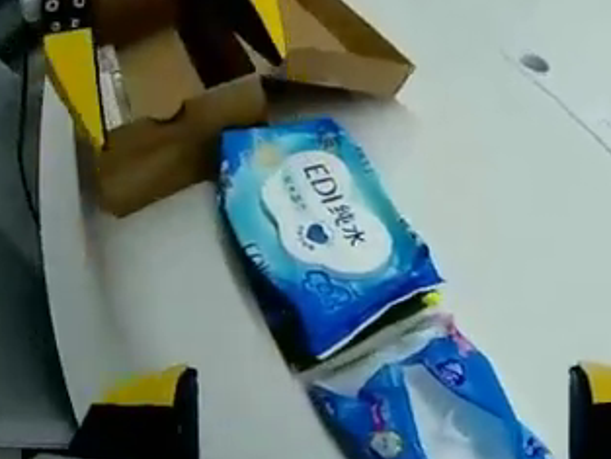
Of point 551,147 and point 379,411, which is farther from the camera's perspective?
point 551,147

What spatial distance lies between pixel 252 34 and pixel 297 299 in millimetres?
150

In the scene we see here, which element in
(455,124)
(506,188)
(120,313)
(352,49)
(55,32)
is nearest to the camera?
(55,32)

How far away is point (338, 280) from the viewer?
0.26 metres

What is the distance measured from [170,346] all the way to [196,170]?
0.15 meters

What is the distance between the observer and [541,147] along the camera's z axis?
35.9 cm

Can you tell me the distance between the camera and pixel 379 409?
20.9 cm

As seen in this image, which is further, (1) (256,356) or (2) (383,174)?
(2) (383,174)

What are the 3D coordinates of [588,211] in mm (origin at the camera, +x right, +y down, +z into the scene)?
(260, -12, 317)

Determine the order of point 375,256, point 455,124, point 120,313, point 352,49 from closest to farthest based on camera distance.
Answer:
1. point 375,256
2. point 120,313
3. point 455,124
4. point 352,49

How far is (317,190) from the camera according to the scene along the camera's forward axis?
295 millimetres

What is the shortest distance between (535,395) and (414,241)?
0.14 metres

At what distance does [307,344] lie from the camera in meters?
0.23

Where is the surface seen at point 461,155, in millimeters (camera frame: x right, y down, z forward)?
(145, -69, 359)

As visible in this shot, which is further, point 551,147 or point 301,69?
point 551,147

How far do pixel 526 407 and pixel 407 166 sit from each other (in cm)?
22.6

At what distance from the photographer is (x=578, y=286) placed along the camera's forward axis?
281 millimetres

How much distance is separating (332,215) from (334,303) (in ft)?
0.22

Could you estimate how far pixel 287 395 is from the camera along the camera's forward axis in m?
0.26

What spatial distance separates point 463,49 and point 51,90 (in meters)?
0.54

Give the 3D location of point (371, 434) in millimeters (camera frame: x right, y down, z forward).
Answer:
(32, 113, 204)

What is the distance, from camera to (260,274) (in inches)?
10.18

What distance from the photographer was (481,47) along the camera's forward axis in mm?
452
